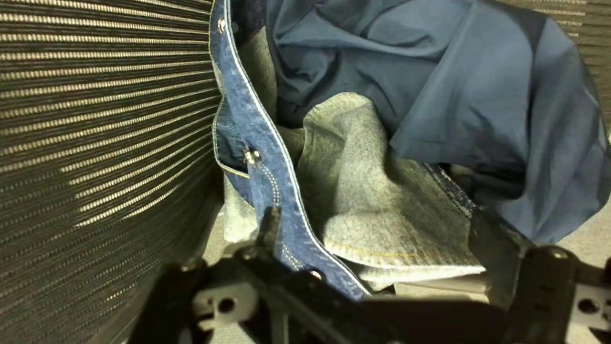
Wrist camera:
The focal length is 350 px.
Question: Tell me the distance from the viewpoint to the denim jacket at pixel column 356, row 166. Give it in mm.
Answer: Roughly 242 mm

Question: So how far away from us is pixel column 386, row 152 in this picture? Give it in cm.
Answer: Roughly 23.6 cm

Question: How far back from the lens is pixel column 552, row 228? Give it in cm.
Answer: Roughly 22.6 cm

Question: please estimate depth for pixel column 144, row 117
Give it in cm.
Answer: Roughly 27.4 cm

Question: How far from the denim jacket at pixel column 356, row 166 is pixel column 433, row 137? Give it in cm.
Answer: Roughly 5.5 cm

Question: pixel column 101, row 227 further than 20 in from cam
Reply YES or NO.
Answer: NO

